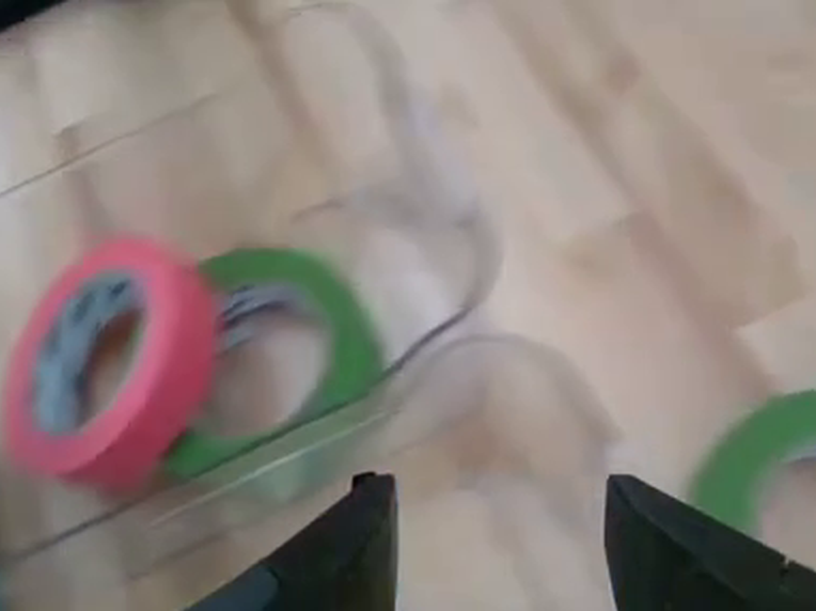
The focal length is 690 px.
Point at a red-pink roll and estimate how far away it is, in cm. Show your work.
Location: (99, 451)
Edge pixels: (59, 477), (171, 253)
Span in the image = √((171 - 59)² + (477 - 253)²) = 250 px
Physical span ≈ 10.7 cm
Depth = focal length × physical span / span in the image = 690 × 10.7 / 250 = 29.5 cm
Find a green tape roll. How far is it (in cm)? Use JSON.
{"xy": [814, 417], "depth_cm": 27.1}
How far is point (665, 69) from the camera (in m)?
0.374
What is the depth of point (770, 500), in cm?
28.5
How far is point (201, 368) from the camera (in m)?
0.296
